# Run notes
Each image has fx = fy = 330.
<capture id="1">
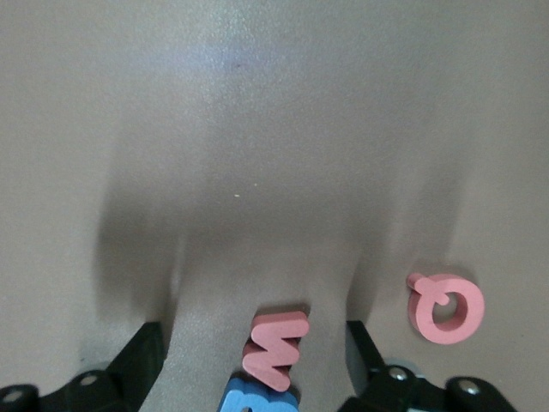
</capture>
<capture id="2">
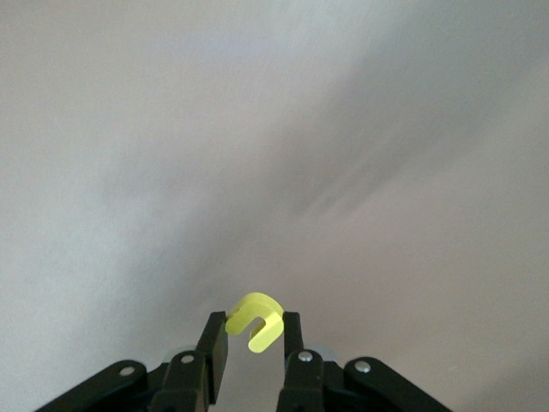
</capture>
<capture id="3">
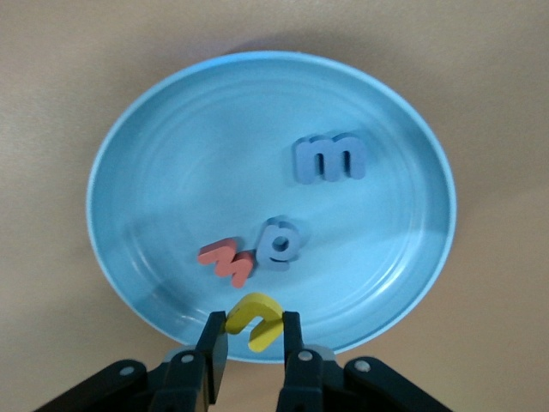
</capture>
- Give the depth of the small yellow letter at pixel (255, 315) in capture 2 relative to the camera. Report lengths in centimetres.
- about 14.9 cm
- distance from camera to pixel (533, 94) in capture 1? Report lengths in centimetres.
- about 14.5 cm
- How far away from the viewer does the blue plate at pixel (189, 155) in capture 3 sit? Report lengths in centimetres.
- about 17.9 cm
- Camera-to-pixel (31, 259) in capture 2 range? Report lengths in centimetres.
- about 25.2 cm
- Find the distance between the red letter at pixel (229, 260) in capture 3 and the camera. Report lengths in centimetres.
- about 20.4 cm
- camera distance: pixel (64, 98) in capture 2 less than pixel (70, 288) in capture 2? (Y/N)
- Y
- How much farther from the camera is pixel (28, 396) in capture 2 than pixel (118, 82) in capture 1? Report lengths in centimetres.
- 17.1 cm
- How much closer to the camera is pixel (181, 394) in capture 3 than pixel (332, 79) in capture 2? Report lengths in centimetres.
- 12.6 cm
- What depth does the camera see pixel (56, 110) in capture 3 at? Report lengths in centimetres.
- about 17.2 cm
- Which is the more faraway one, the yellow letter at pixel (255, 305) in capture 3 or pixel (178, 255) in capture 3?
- pixel (178, 255) in capture 3
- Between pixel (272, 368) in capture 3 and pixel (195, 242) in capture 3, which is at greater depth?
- pixel (272, 368) in capture 3
